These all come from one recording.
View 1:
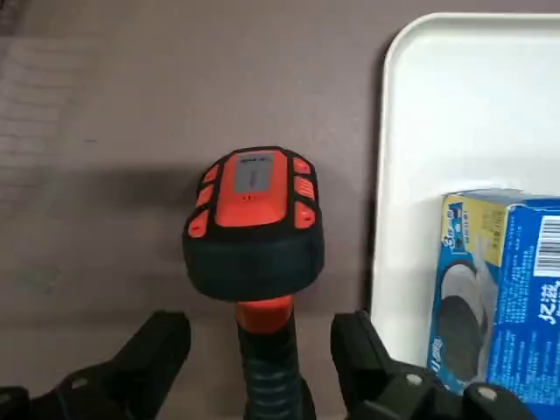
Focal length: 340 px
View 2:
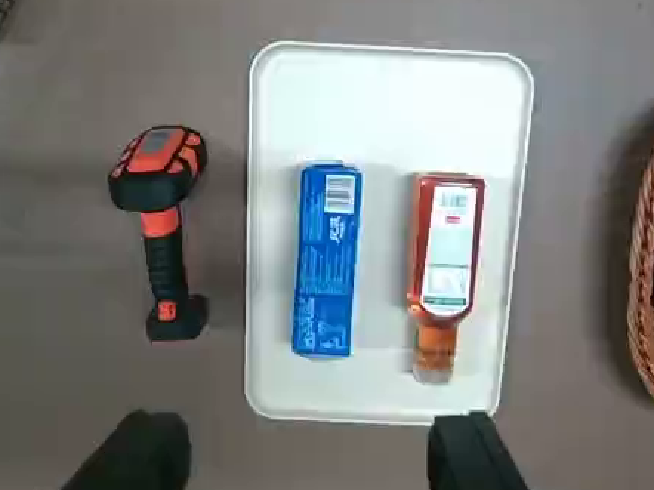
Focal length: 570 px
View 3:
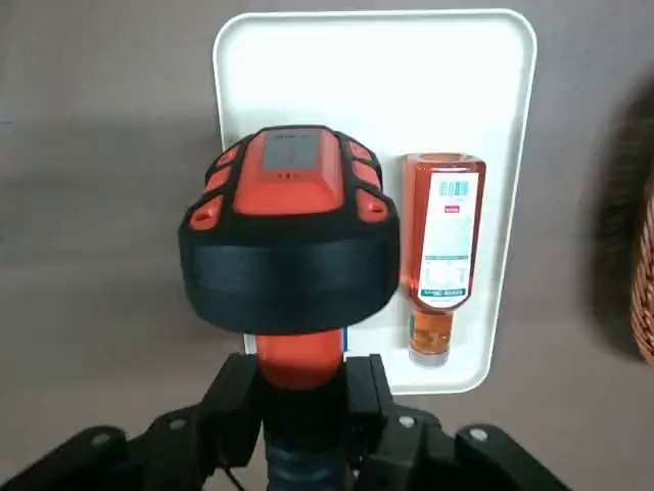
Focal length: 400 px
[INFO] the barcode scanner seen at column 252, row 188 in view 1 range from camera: 16 centimetres
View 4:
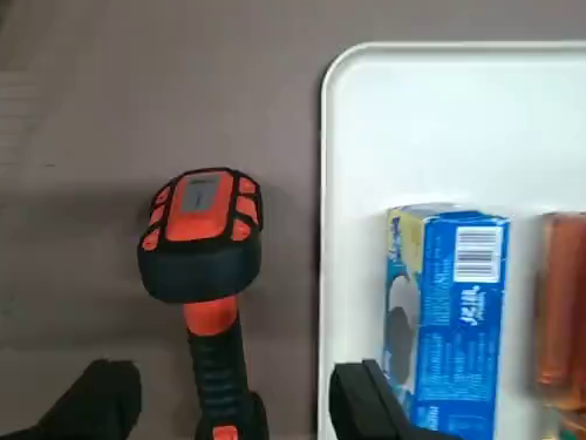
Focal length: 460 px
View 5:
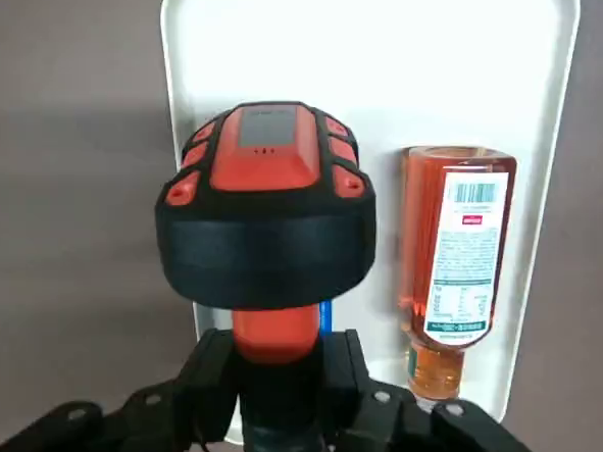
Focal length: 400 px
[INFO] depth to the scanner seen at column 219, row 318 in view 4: 26 centimetres
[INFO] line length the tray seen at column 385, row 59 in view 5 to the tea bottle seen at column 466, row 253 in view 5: 14 centimetres
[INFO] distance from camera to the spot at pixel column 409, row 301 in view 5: 27 centimetres
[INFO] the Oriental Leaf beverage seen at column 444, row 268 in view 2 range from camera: 51 centimetres
